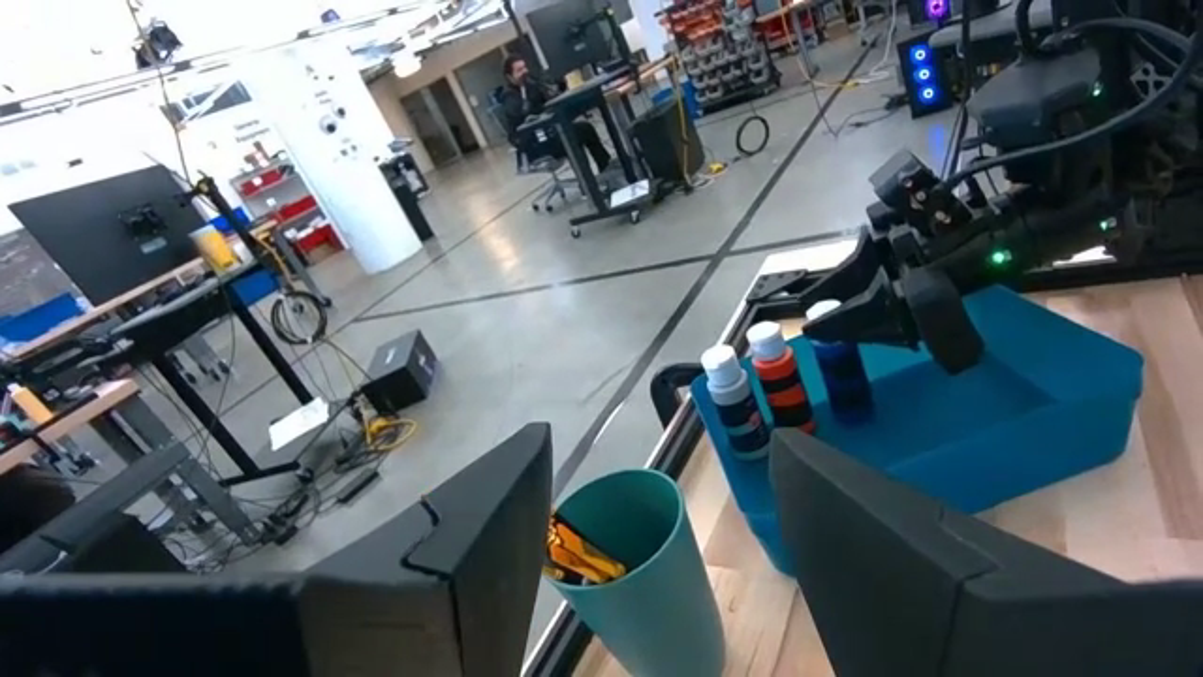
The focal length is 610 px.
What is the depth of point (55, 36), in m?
4.237
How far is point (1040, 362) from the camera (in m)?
0.442
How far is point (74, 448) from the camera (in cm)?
255.9
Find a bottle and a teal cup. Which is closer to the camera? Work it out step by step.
Bottle: pixel (728, 386), depth ≈ 47.9 cm
Teal cup: pixel (649, 612), depth ≈ 30.8 cm
Compare the depths: 30.8 < 47.9
Closer: teal cup
